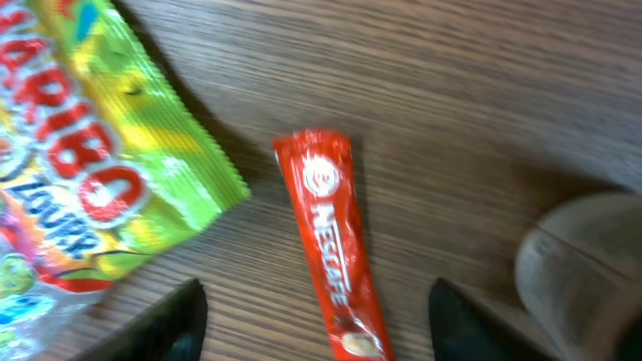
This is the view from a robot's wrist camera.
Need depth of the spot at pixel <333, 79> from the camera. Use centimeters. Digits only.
13.8
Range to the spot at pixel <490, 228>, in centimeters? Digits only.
14.3
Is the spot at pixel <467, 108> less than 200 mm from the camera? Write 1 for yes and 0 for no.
1
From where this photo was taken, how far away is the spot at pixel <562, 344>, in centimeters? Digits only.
10.6
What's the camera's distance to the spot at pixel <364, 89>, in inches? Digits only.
5.4
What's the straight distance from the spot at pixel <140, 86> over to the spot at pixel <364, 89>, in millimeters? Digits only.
92
